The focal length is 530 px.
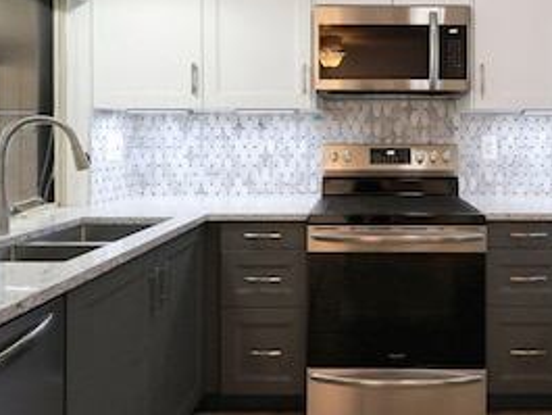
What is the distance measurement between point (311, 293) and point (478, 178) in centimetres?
112

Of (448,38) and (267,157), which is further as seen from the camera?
(267,157)

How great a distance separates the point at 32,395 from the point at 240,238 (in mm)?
1128

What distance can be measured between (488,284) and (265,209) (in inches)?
40.5

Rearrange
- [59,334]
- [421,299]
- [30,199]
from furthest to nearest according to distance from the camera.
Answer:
[30,199], [421,299], [59,334]

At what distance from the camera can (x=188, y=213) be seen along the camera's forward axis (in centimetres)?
239

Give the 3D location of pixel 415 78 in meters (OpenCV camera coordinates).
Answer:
(0.66, -0.61, 2.35)

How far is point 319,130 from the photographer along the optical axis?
2.81m

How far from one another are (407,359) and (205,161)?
4.81 ft

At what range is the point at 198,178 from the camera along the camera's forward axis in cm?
298

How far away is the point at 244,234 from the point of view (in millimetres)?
2367

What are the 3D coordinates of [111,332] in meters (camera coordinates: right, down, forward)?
(-0.44, 0.33, 1.68)

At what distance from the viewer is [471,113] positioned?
8.61 ft

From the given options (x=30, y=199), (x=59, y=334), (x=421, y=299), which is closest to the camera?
(x=59, y=334)

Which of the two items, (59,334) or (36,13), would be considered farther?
(36,13)

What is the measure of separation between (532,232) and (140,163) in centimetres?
204

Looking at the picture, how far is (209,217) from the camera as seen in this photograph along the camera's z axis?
238 centimetres

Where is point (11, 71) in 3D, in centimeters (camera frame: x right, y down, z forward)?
(-109, -60, 243)

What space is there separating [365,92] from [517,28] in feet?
2.64

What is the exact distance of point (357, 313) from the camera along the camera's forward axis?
2258 mm

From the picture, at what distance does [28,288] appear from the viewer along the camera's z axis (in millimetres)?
1322

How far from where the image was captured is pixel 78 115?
2.70m
